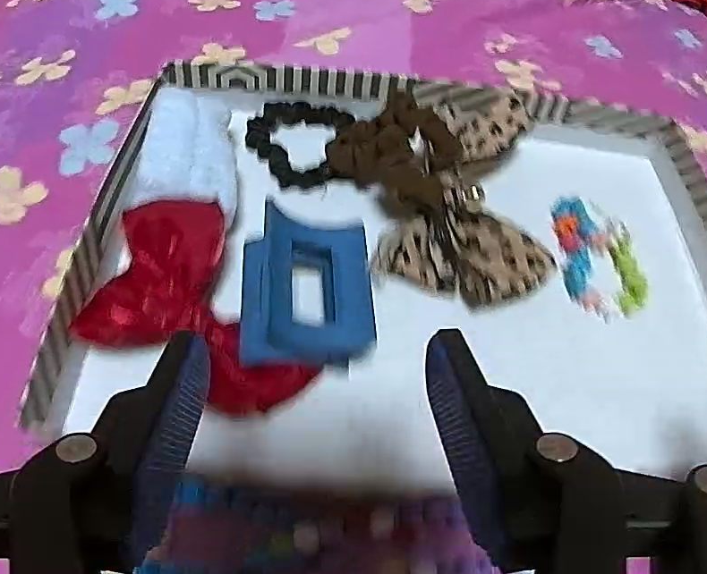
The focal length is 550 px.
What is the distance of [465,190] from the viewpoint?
0.281 meters

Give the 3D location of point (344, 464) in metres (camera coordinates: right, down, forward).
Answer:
(-0.003, 0.070, 0.210)

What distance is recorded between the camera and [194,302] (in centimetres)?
21.8

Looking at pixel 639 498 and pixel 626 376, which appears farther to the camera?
pixel 626 376

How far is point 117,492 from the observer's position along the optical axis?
0.074m

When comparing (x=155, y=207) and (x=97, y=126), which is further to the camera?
(x=97, y=126)

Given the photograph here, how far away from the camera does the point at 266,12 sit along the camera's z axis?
0.400 metres

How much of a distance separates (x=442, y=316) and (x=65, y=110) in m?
0.267

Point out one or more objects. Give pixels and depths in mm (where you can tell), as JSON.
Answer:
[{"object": "tray", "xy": [310, 451], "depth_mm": 212}, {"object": "brown leopard bow", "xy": [454, 219], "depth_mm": 264}, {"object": "black scrunchie", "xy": [297, 147], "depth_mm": 304}, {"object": "red bow", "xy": [163, 268], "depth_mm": 220}, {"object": "colourful bead bracelet", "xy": [597, 255]}, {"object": "white scrunchie", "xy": [190, 161], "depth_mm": 238}]

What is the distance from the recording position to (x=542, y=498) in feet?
0.248

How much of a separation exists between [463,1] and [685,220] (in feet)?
0.824

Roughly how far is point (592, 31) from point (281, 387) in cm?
43.6

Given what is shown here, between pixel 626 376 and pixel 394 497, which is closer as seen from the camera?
pixel 394 497

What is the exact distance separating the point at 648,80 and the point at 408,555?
419 mm

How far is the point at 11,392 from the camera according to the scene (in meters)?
0.207

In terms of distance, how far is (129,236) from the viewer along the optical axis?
0.722ft

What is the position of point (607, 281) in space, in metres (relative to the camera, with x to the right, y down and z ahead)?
(0.135, 0.001, 0.272)

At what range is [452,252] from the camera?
0.835 ft
